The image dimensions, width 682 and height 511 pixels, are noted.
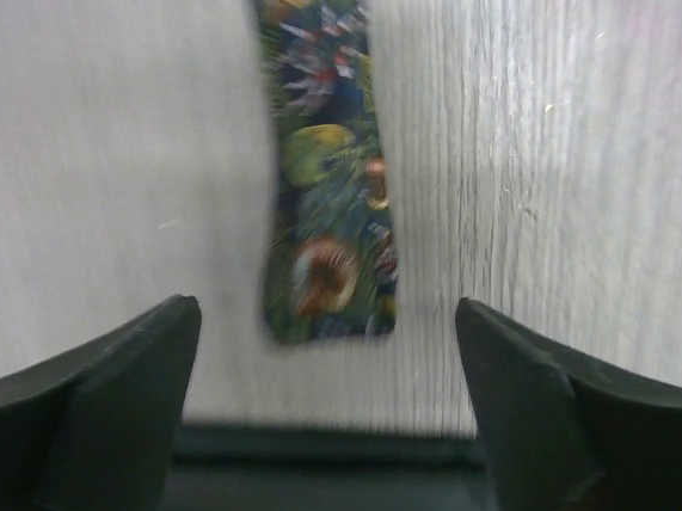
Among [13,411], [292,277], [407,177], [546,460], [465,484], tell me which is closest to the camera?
[13,411]

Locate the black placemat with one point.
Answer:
[325, 475]

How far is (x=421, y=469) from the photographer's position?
7.48 inches

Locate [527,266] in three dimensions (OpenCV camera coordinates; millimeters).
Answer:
(67, 4, 168)

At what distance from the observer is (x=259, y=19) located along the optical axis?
0.152 metres

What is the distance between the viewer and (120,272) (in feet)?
0.627

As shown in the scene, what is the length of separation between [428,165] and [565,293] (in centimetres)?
6.8

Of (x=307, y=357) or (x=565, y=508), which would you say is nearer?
(x=565, y=508)

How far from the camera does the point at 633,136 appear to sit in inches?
5.90

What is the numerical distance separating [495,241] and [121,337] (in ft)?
0.405

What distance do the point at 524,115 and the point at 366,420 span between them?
5.26 inches

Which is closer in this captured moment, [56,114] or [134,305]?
[56,114]

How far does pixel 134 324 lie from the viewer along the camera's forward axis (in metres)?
0.114

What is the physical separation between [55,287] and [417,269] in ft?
0.499

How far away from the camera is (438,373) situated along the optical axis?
186mm

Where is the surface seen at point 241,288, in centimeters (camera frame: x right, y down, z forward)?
(-3.9, 1.3, 18.6)

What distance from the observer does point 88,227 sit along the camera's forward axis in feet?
0.612

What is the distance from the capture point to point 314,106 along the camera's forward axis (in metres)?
0.132
